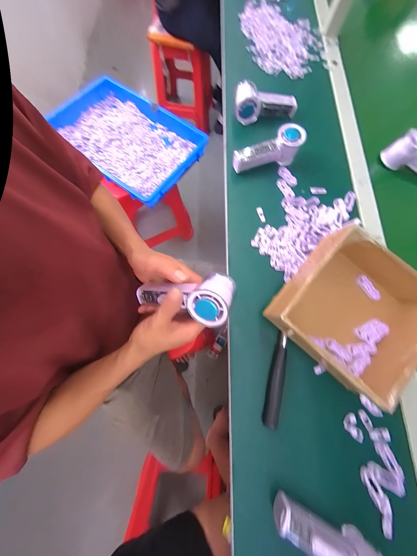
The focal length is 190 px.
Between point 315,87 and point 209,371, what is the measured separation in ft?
3.81

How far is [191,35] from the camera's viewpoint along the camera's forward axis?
84.0cm

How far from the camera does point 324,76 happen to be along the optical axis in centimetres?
48.4

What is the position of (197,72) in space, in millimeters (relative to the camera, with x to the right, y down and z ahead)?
(-60, -1098, 997)

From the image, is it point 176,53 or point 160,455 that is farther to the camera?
point 176,53

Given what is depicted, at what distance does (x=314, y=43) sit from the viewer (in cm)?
53.4

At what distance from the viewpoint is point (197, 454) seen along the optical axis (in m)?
0.49

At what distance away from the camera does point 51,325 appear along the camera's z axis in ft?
0.74

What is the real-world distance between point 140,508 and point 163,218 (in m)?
1.16

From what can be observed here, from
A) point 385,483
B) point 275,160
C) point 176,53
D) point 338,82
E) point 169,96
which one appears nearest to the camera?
point 385,483

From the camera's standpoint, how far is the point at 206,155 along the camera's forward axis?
125.1 centimetres

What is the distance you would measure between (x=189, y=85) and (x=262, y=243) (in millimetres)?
1510

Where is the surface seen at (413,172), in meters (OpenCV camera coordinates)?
(0.486, -0.250, 0.443)

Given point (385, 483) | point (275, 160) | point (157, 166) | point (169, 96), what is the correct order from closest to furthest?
point (385, 483)
point (275, 160)
point (157, 166)
point (169, 96)

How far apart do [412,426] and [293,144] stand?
1.920ft

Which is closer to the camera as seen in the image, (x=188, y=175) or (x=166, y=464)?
(x=166, y=464)

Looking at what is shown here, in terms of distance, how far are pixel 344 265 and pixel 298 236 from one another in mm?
103

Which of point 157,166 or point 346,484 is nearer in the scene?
point 346,484

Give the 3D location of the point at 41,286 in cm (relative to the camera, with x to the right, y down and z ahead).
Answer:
(-18.7, 0.9, 21.0)

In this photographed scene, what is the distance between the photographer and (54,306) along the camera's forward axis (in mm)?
227

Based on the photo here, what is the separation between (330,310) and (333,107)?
0.52 m

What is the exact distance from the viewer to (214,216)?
125.7cm

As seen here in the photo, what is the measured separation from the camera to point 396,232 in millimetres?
537
